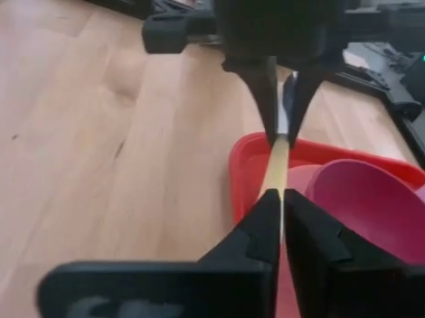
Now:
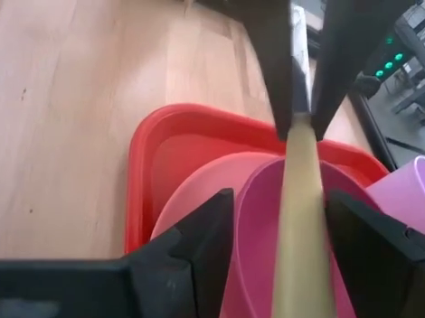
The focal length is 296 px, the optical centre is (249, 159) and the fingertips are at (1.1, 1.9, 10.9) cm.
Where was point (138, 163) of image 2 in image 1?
[235, 174]
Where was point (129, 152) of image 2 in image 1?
[228, 166]
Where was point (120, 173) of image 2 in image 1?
[223, 180]
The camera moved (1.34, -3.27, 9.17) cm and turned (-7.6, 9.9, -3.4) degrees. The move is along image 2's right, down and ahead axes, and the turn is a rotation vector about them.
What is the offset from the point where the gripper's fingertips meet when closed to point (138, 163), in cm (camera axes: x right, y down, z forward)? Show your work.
In image 1: (235, 174)
Lens distortion: small
With the camera's turn undone = (235, 174) rotated by (7.6, -9.9, 3.4) degrees = (183, 132)
Shift in x = 183 - 138 = 45 px
Pixels from centre = 183 - 249 = -66 px
Depth = (focal length * move right - pixels from centre * move ahead) / shift = (296 * 1.34 - (-66) * 9.17) / 45 = (396.64 - (-605.22)) / 45 = 1001.86 / 45 = 22.3 cm
Right of the camera = (x - centre x) * depth / focal length = (138 - 249) * 22.3 / 296 = -8.4 cm
Down from the camera = (y - centre y) * depth / focal length = (163 - 159) * 22.3 / 296 = 0.3 cm
From the fingertips = (right, down, depth) - fingertips = (-8.4, 0.3, 22.3) - (1.1, 1.9, 10.9) = (-9.5, -1.6, 11.4) cm
Would the fingertips close on that exact spot? no
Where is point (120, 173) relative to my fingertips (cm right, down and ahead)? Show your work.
In image 1: (223, 180)
Lens distortion: small
With the camera's turn undone = (223, 180) rotated by (7.6, -9.9, 3.4) degrees = (170, 137)
Shift in x = 170 - 120 = 50 px
Pixels from centre = 170 - 249 = -79 px
Depth = (focal length * move right - pixels from centre * move ahead) / shift = (296 * 1.34 - (-79) * 9.17) / 50 = (396.64 - (-724.43)) / 50 = 1121.07 / 50 = 22.4 cm
Right of the camera = (x - centre x) * depth / focal length = (120 - 249) * 22.4 / 296 = -9.8 cm
Down from the camera = (y - centre y) * depth / focal length = (173 - 159) * 22.4 / 296 = 1.1 cm
From the fingertips = (right, down, depth) - fingertips = (-9.8, 1.1, 22.4) - (1.1, 1.9, 10.9) = (-10.9, -0.8, 11.5) cm
Would the fingertips close on that exact spot? no
